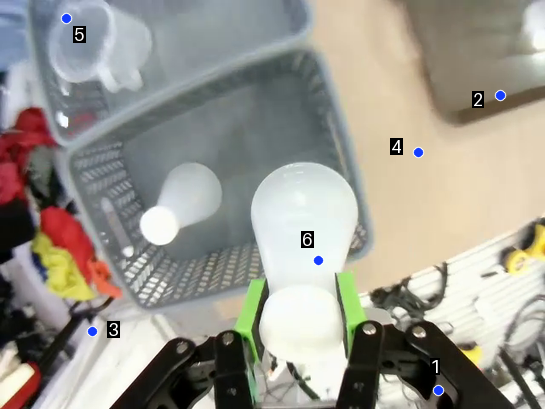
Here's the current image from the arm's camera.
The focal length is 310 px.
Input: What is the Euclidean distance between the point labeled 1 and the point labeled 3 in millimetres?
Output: 1987 millimeters
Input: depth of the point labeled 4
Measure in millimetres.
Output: It's roughly 404 millimeters from the lens.
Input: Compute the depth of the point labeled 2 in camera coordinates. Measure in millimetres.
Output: I'd say 359 millimeters.
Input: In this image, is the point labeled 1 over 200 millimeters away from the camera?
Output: no
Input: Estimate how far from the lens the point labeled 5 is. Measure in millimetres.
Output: About 250 millimeters from the camera.
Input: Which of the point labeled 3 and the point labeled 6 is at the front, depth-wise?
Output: Looks like the point labeled 6.
